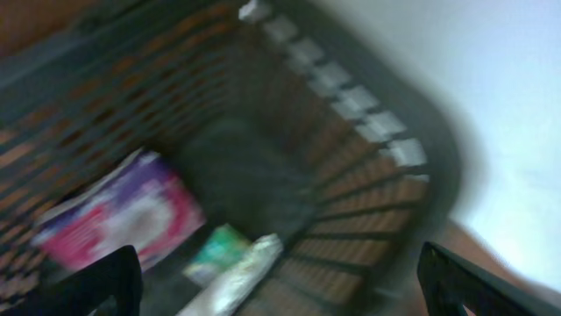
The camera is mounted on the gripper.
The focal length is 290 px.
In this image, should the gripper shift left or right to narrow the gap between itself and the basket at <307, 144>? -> right
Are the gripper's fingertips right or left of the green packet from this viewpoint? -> right
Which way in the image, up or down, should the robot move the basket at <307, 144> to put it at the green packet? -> down
